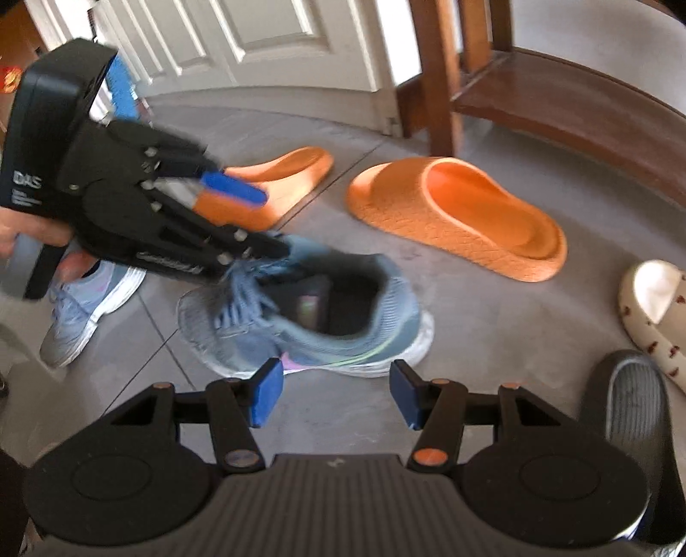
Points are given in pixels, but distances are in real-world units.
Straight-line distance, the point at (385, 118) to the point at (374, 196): 21.1 centimetres.
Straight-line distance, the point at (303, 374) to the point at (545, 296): 24.8 centimetres.
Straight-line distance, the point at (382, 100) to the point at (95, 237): 44.1 centimetres.
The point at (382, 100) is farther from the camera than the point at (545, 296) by 16.1 centimetres.
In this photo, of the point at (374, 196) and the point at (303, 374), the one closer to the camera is the point at (303, 374).
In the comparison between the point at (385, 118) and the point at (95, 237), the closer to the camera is the point at (95, 237).
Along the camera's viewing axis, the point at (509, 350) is 25.2 centimetres out.
